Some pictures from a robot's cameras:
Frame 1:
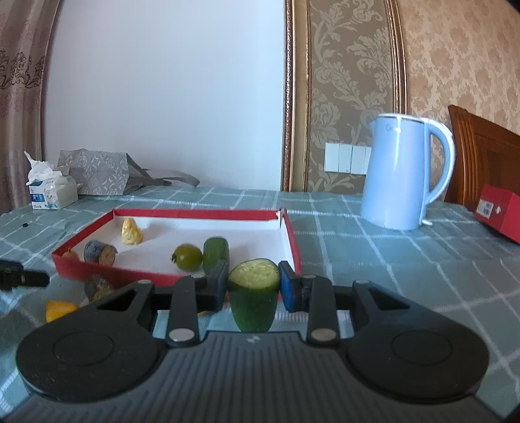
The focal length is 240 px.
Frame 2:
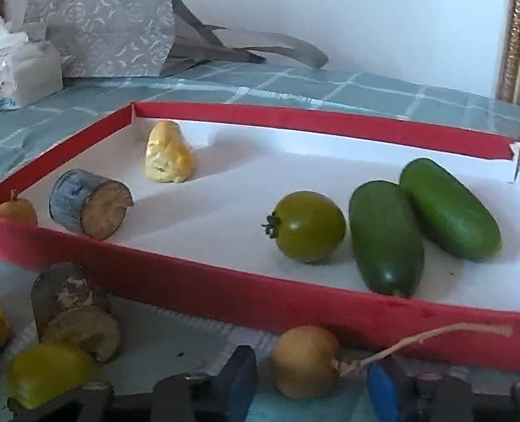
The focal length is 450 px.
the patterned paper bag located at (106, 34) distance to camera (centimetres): 57.2
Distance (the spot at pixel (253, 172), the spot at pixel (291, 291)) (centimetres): 15.8
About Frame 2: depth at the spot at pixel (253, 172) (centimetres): 31.1
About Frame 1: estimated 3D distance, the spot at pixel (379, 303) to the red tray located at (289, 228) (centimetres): 27.9
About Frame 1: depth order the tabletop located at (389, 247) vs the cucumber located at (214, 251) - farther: tabletop
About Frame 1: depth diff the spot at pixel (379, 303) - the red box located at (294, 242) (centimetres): -22.6
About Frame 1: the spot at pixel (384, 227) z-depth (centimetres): 44.0
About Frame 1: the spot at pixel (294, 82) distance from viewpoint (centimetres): 65.8
